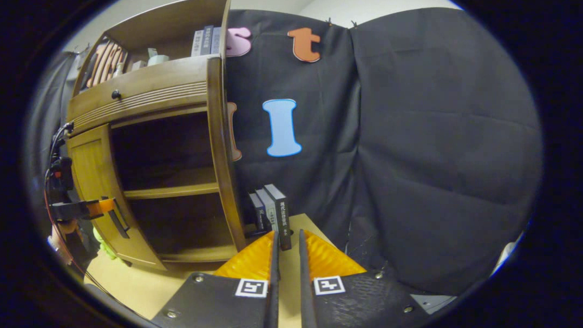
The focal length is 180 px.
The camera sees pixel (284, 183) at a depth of 0.858 m.
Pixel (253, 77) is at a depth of 0.729 m.
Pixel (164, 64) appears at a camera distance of 0.260 m.
